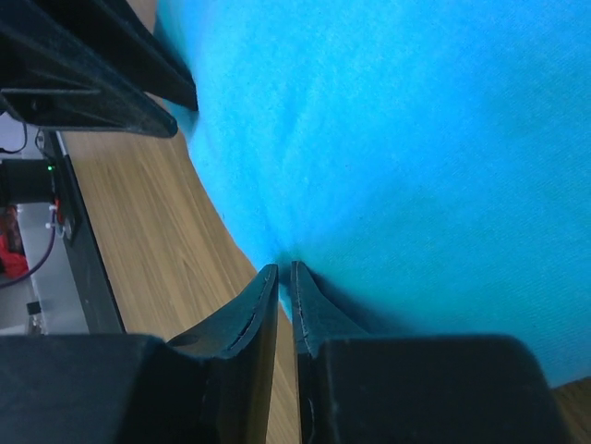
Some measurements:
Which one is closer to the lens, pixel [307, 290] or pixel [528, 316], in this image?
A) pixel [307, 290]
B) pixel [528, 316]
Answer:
B) pixel [528, 316]
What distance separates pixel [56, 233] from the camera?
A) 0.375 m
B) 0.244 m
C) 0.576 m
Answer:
C) 0.576 m
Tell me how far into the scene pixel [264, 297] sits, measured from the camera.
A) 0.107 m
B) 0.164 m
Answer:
A) 0.107 m
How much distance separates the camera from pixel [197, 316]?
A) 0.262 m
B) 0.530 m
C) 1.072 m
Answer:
A) 0.262 m
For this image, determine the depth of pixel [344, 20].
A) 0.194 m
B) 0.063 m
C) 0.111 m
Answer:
C) 0.111 m
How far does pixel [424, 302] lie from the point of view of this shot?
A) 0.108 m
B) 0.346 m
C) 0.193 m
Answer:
A) 0.108 m
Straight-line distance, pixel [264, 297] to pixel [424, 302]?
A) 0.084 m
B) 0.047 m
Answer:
B) 0.047 m
